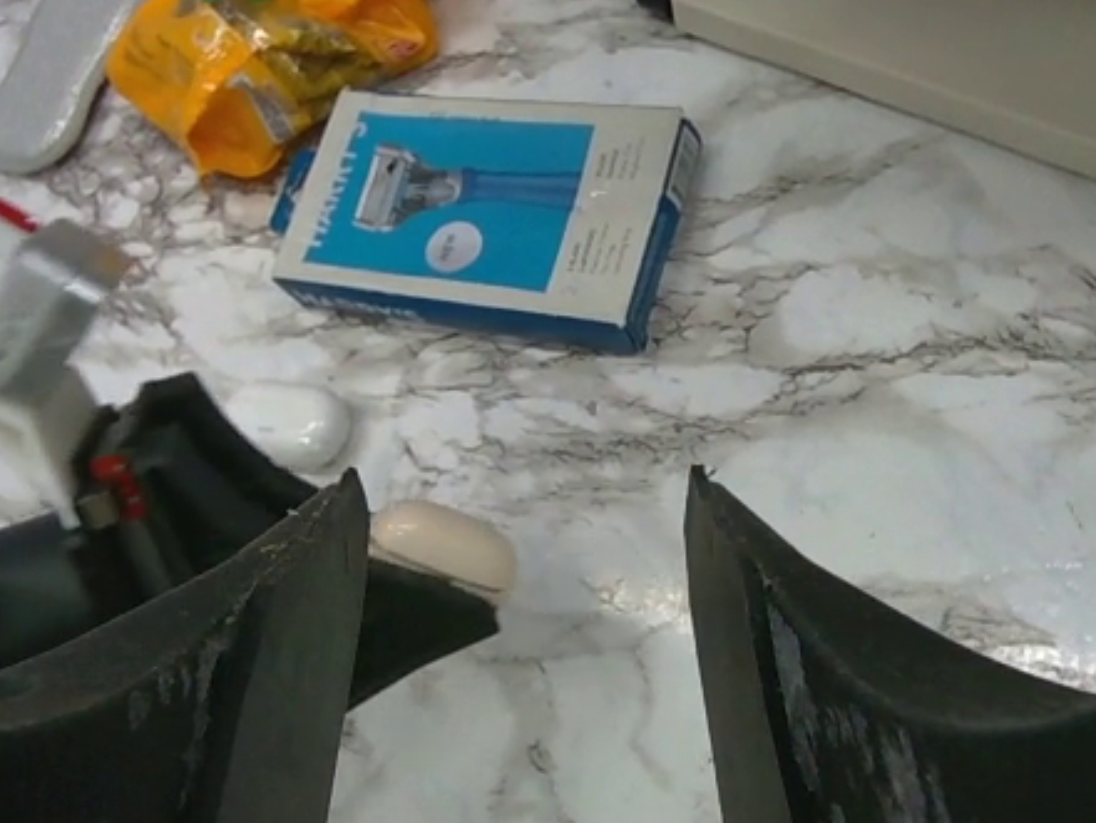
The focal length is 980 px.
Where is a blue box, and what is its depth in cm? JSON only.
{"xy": [448, 212], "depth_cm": 47.6}
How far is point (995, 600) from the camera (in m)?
0.370
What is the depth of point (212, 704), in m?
0.086
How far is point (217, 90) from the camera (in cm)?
49.8
